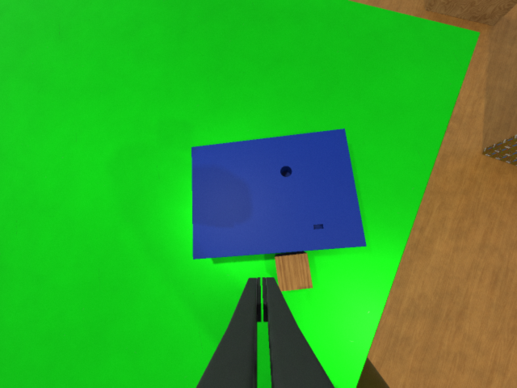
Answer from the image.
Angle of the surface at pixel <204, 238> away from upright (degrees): 90 degrees
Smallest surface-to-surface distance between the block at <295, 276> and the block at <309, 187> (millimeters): 4 mm
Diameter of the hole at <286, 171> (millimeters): 15 mm
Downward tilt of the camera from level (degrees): 77 degrees
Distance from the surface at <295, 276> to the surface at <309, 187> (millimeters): 112 mm
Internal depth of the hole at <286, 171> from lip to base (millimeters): 23 mm
